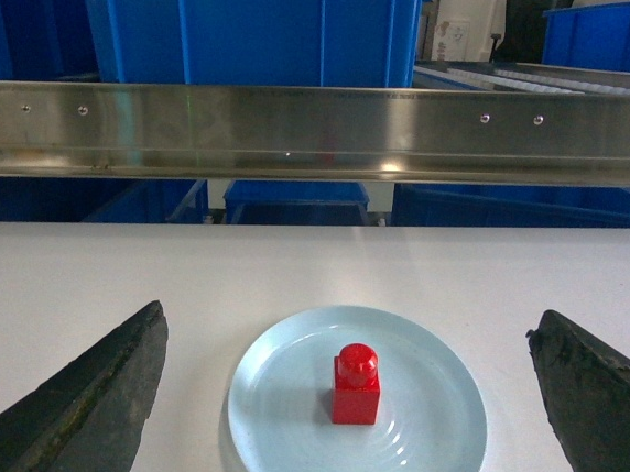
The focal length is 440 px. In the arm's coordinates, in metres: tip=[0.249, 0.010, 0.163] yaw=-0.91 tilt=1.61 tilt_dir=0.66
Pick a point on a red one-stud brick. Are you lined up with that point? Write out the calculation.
Red one-stud brick: pixel (357, 385)
Spot straight below the gripper: below the image
Error right in the image: about 0.023 m
Error up in the image: about 0.124 m
Image right, in the arm's axes = (cos(yaw), sin(yaw)) = (cos(-0.91), sin(-0.91)) = (0.614, -0.790)
Image up, in the arm's axes = (-sin(yaw), cos(yaw)) = (0.790, 0.614)
Move = error right * image right + error up * image up = 0.023 * (0.614, -0.790) + 0.124 * (0.790, 0.614) = (0.112, 0.058) m
Goal = tip + move = (0.249, 0.010) + (0.112, 0.058) = (0.361, 0.068) m
Distance to move = sqrt(0.112^2 + 0.058^2) = 0.126 m
Lined up (within 0.02 m)? 0.126 >= 0.02, so no
